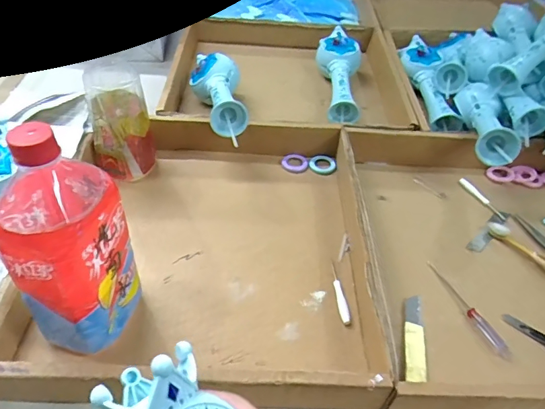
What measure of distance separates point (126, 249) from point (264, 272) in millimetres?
159

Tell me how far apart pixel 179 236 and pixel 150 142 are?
0.139m

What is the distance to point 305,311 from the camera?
1.510 ft

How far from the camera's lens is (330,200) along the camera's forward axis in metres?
0.584

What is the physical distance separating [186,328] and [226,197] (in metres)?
0.184

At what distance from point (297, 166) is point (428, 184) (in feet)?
0.613

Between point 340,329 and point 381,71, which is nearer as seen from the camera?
point 340,329

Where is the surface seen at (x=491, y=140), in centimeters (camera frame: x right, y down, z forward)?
(28.0, -8.2, 56.2)

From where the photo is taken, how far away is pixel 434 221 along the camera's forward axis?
57.2 cm

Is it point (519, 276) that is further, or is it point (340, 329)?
point (519, 276)

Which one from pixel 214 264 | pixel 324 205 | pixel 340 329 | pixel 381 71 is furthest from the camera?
pixel 381 71

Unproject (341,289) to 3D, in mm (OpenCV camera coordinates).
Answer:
(75, 92, 478)

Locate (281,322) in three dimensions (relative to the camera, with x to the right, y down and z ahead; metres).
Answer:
(0.009, 0.121, 0.451)

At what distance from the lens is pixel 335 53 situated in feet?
2.468

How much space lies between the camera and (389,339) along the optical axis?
395 millimetres

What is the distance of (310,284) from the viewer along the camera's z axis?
48.6 centimetres

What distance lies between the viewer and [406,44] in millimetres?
825

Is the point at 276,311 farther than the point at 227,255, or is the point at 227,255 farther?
the point at 227,255

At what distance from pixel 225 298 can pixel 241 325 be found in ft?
0.115

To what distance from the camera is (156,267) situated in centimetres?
49.6

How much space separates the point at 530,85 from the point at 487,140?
0.207 m

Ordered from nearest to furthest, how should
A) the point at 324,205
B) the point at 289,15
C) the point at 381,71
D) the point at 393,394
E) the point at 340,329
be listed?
1. the point at 393,394
2. the point at 340,329
3. the point at 324,205
4. the point at 381,71
5. the point at 289,15

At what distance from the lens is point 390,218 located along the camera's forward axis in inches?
22.33
